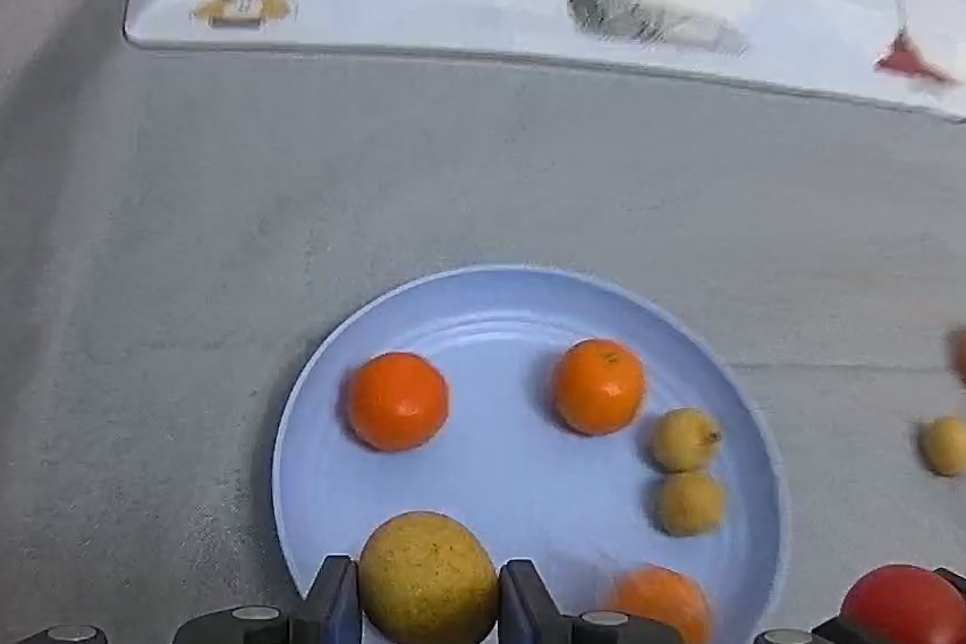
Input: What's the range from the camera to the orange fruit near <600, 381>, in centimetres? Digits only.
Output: 32.7
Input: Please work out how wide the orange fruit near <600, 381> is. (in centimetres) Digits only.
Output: 3.8
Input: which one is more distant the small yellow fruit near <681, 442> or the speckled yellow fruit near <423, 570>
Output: small yellow fruit
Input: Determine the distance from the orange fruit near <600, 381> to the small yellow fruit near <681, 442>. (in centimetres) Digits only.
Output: 4.1
